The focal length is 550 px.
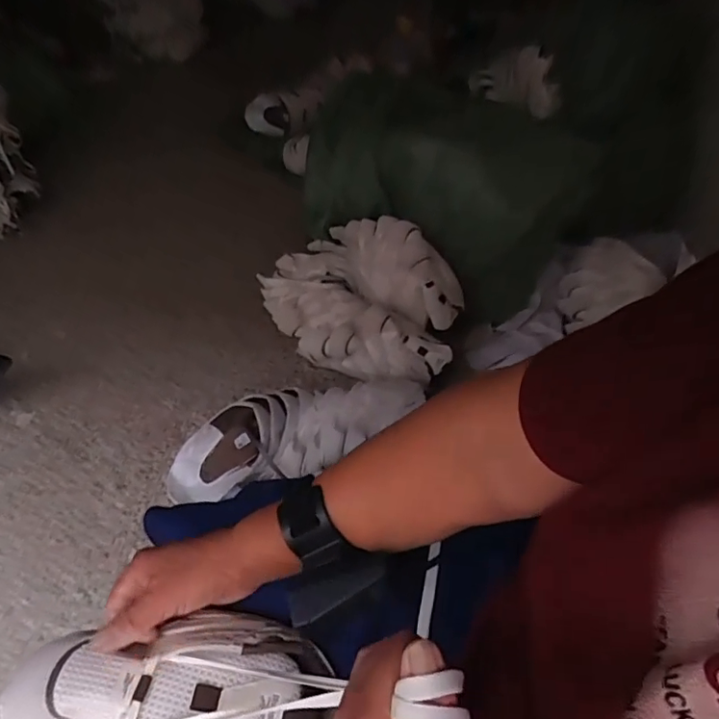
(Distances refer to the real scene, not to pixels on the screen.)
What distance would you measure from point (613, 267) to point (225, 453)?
850 millimetres

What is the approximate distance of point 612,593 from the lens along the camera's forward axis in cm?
25.6

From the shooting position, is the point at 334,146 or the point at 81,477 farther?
the point at 334,146

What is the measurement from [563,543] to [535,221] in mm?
973

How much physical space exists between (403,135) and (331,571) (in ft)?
3.17

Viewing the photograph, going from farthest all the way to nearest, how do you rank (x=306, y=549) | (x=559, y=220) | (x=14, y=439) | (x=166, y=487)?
(x=559, y=220) → (x=14, y=439) → (x=166, y=487) → (x=306, y=549)

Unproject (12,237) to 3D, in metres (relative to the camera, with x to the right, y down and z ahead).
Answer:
(-0.984, -0.346, 1.542)

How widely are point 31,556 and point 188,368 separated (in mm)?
452

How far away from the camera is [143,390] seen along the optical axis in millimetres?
1134

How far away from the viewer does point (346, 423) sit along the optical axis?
91.2 centimetres

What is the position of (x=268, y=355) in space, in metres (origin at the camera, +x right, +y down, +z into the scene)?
(-0.201, -0.008, 1.201)

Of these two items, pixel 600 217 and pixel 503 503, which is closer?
pixel 503 503

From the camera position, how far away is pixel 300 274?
1158mm

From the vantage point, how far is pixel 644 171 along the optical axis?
3.836 ft

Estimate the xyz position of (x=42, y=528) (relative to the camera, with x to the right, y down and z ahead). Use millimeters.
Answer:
(-536, 287, 919)

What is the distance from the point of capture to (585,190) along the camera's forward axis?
1151mm

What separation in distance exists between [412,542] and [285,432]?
1.868ft

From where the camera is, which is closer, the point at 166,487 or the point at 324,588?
the point at 324,588

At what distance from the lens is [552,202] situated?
1139 mm

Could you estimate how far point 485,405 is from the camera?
336mm

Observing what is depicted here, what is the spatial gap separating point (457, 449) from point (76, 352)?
1.16 m

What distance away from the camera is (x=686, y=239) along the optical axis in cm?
135.1

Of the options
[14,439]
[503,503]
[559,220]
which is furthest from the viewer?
[559,220]
